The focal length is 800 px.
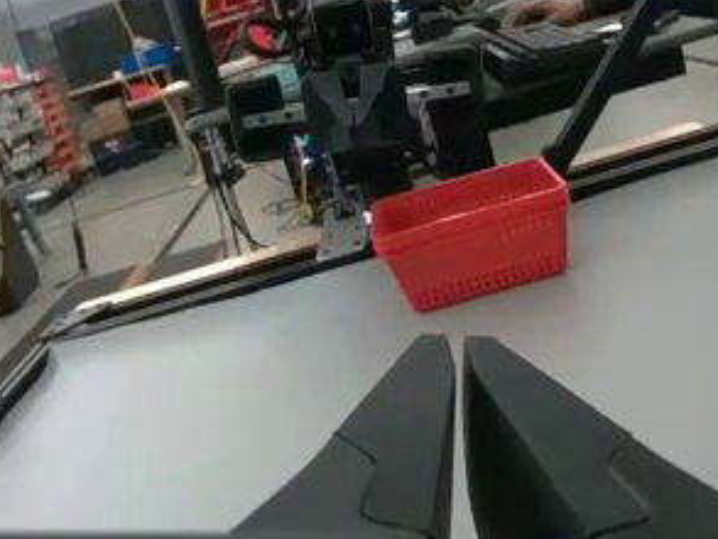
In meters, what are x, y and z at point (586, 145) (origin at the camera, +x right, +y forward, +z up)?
(0.201, 0.688, 0.109)

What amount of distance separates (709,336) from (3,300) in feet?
11.200

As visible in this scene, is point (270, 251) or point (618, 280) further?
point (270, 251)

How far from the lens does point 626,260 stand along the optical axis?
0.495 metres

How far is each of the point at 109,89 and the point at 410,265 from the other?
13.211 ft

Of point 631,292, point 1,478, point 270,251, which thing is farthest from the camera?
point 270,251

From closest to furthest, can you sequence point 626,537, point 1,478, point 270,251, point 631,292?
point 626,537 → point 631,292 → point 1,478 → point 270,251

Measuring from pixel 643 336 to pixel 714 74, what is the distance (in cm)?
41.5

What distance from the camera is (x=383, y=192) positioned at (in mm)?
789

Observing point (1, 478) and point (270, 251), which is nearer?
point (1, 478)

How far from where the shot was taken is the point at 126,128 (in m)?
4.228

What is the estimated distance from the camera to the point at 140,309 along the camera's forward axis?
0.702 metres

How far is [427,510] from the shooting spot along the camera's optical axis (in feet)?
0.202

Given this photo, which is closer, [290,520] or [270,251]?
[290,520]

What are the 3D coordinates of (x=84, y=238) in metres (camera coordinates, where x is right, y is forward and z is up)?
(-1.205, 3.528, 0.139)

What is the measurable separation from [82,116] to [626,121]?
3973 mm

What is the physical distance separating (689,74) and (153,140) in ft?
12.668

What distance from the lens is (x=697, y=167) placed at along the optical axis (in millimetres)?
583

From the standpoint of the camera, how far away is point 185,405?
1.715 feet

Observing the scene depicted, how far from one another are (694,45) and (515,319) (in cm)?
47.0

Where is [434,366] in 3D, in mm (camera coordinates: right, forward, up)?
(9, 94, -11)

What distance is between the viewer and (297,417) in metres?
0.466

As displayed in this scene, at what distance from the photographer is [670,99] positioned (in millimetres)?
710
